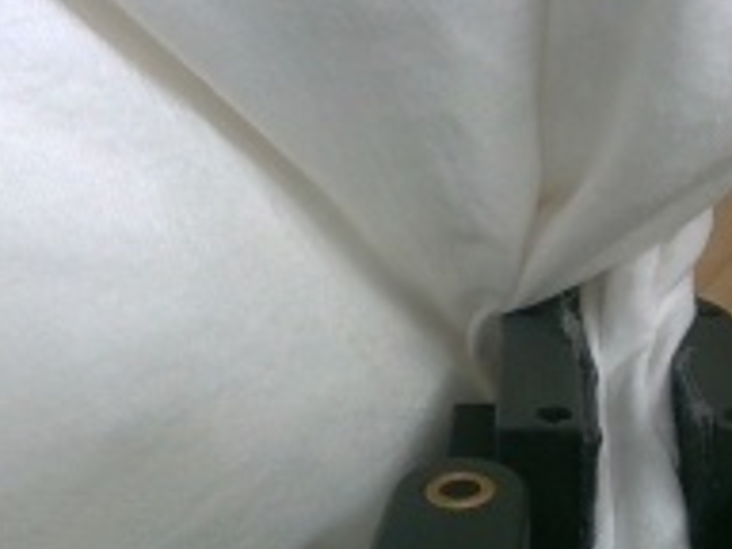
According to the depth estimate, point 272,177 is 15.9 centimeters from the camera.
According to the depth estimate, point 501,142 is 11.0 centimeters from the camera.
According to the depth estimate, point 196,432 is 13.3 centimeters from the camera.
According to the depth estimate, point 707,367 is 8.3 centimeters from the camera.
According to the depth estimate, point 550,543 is 7.7 centimeters from the camera.
